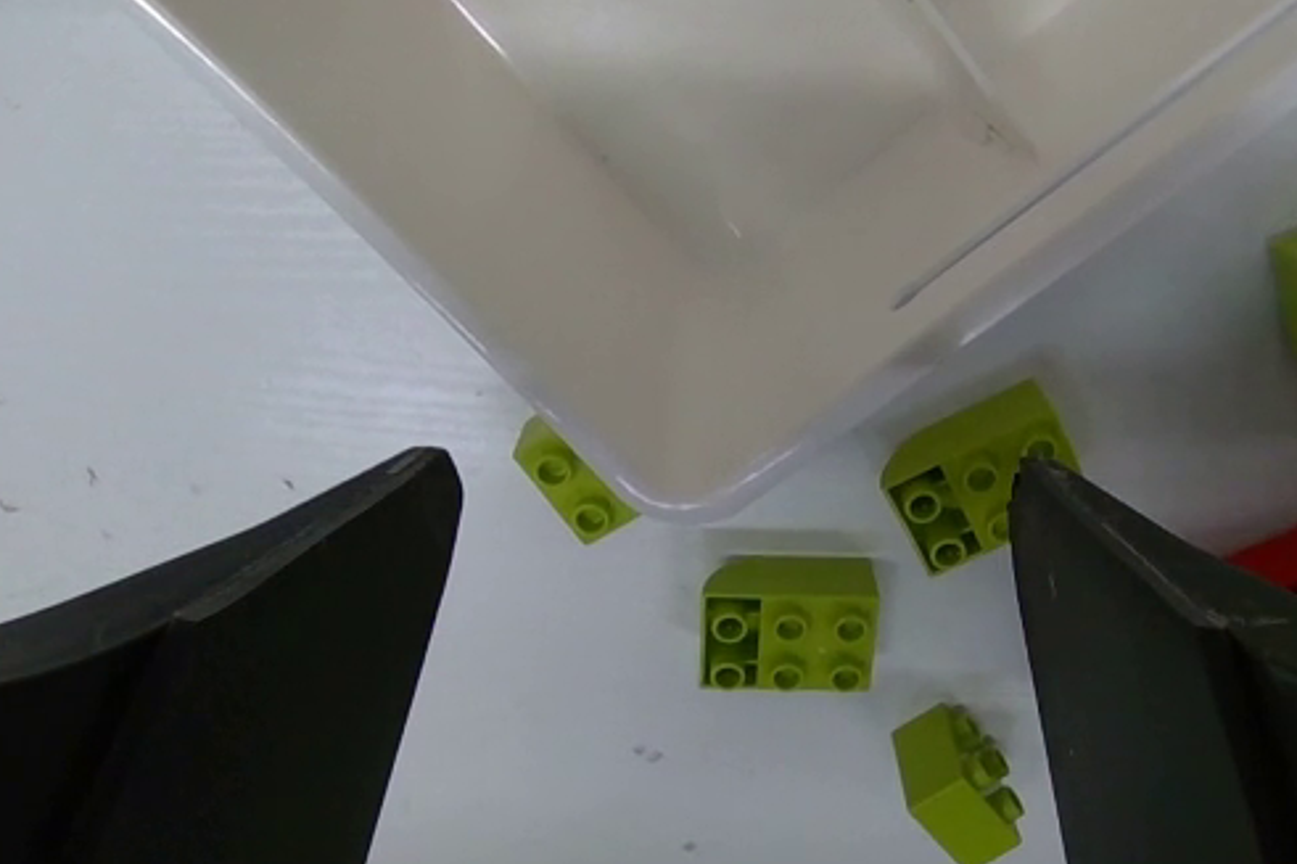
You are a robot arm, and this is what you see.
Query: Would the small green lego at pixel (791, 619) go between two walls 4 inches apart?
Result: yes
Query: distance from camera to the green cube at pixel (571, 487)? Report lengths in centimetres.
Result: Measured from the camera, the green cube at pixel (571, 487) is 25.7 centimetres away.
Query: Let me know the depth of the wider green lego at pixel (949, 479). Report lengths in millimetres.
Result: The wider green lego at pixel (949, 479) has a depth from the camera of 261 millimetres.
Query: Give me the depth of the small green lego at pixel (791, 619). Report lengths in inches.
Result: The depth of the small green lego at pixel (791, 619) is 10.6 inches.
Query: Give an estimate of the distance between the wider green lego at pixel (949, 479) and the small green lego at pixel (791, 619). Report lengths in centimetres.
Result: The segment joining the wider green lego at pixel (949, 479) and the small green lego at pixel (791, 619) has a length of 5.5 centimetres.
